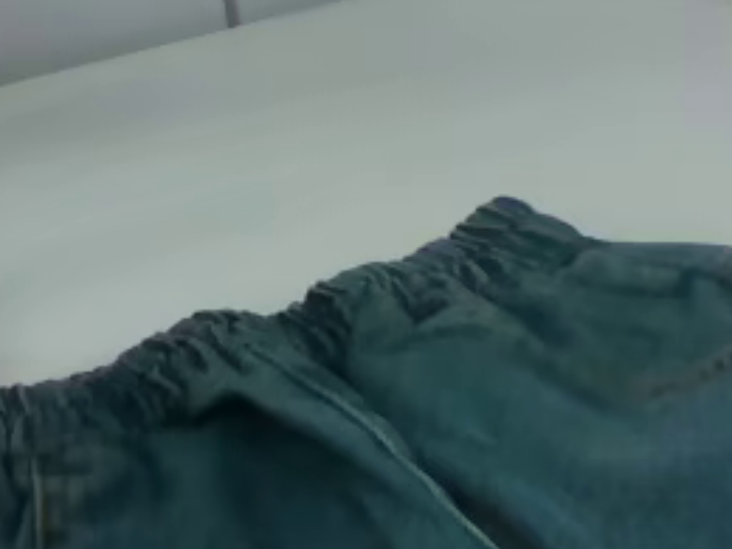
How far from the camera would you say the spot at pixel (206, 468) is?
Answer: Roughly 51.5 cm from the viewpoint.
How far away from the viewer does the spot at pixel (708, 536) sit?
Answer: It's 45.5 cm away.
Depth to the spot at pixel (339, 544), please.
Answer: Close to 47.2 cm.
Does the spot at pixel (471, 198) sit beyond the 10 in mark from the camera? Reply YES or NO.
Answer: YES
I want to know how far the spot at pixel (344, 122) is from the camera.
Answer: Approximately 75.4 cm.
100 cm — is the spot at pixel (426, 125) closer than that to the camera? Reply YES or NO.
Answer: YES
